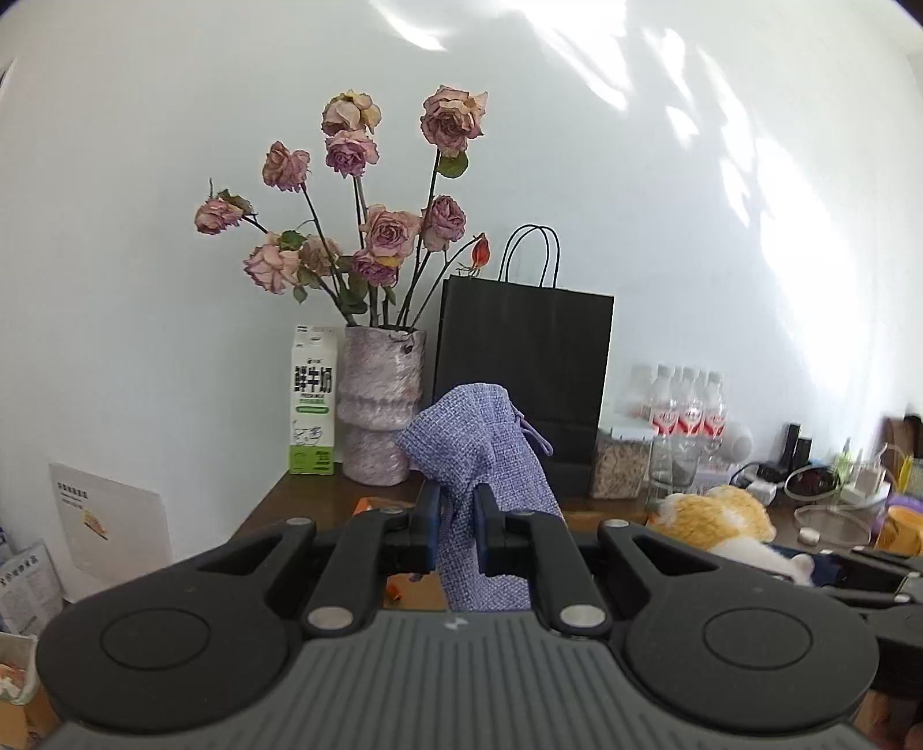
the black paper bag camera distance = 62.8 centimeters
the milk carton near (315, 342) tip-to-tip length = 23.2 centimeters
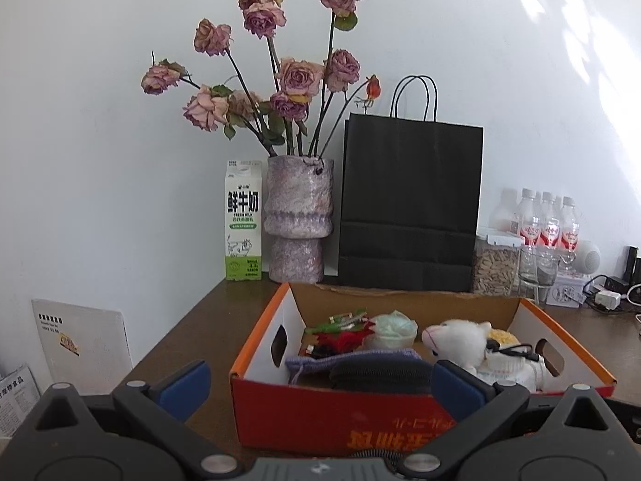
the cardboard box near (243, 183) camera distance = 62.6 centimeters
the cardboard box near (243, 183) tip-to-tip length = 23.3 centimeters
